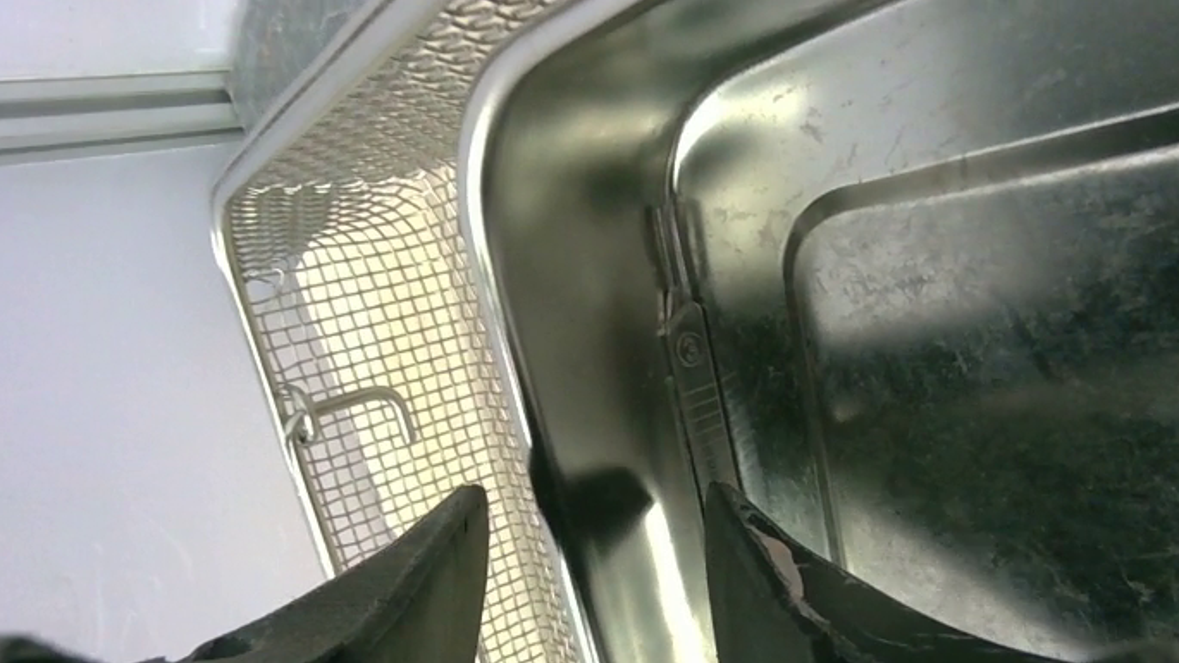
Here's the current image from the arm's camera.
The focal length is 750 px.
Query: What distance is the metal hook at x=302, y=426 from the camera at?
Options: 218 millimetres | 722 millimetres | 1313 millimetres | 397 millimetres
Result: 218 millimetres
